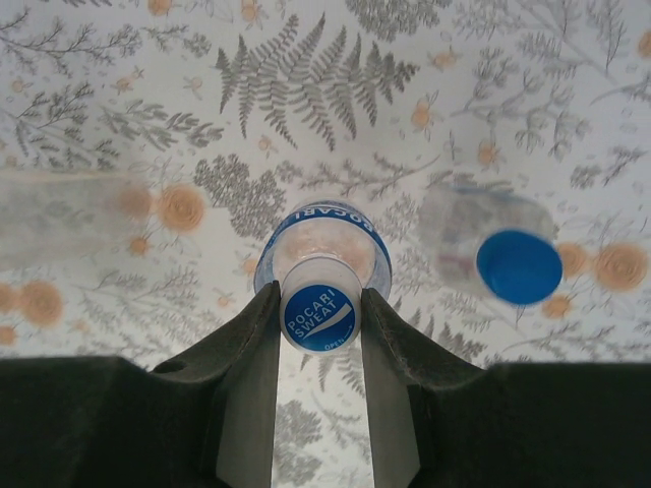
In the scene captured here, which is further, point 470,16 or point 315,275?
point 470,16

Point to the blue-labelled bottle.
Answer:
(322, 232)

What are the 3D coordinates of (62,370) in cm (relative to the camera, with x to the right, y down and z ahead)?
(-2.4, 1.1, 3.5)

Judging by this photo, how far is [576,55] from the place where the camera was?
28.7 centimetres

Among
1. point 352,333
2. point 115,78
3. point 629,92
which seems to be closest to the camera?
point 352,333

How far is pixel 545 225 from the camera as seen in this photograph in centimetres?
31.1

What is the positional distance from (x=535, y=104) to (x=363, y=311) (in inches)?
9.92

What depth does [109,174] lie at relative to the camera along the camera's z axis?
345 millimetres

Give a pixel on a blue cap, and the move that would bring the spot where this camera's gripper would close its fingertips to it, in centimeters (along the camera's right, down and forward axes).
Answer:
(519, 266), offset (7.9, -0.9, 1.1)

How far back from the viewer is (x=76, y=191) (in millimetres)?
351

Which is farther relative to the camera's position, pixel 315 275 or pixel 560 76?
pixel 560 76

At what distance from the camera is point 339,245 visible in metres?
0.16

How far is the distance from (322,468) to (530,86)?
36.3 cm

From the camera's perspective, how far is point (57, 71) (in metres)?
0.33

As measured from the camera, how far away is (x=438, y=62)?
0.980 feet

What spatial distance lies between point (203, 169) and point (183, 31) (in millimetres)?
109

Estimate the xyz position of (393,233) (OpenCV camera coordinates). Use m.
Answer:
(0.053, -0.007, 0.326)

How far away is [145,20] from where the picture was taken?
0.32 meters

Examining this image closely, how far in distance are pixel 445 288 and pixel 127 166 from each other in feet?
0.94
